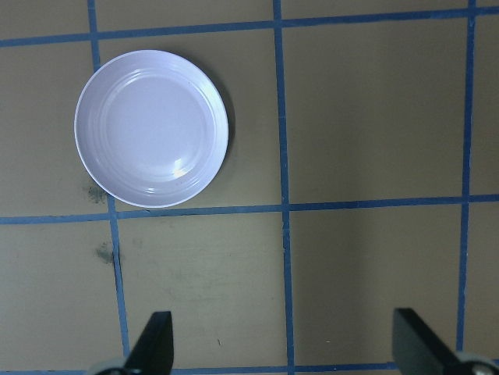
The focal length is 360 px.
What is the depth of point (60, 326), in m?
0.531
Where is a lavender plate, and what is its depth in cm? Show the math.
Position in the image: (152, 129)
Endpoints: (151, 50), (151, 208)
Size in the image = 208 − 50 = 158 px
Real size ≈ 20.0 cm
Depth = focal length × real size ÷ size in the image = 360 × 20.0 ÷ 158 = 45.6 cm
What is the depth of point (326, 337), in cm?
51.6
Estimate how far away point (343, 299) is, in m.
0.508
